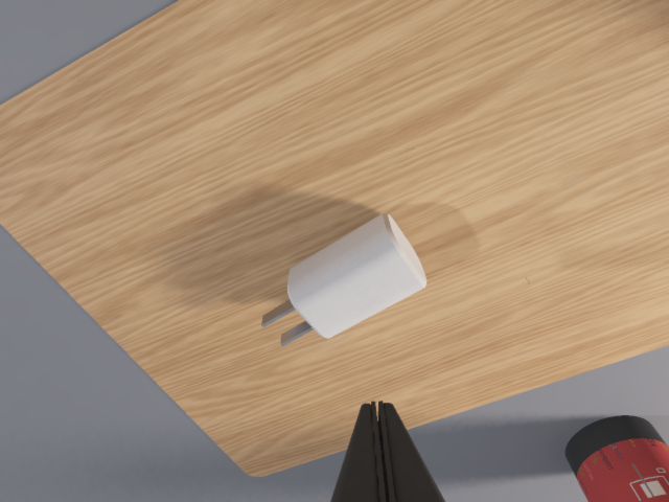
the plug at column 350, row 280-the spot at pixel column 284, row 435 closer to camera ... the plug at column 350, row 280
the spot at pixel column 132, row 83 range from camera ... 6.2 in
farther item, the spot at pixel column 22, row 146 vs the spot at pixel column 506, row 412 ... the spot at pixel column 506, row 412
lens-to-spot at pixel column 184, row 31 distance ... 5.9 in
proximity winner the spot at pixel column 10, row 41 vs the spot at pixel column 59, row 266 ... the spot at pixel column 10, row 41
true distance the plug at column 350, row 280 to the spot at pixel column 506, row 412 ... 5.7 in
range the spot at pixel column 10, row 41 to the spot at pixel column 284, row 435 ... 8.5 in
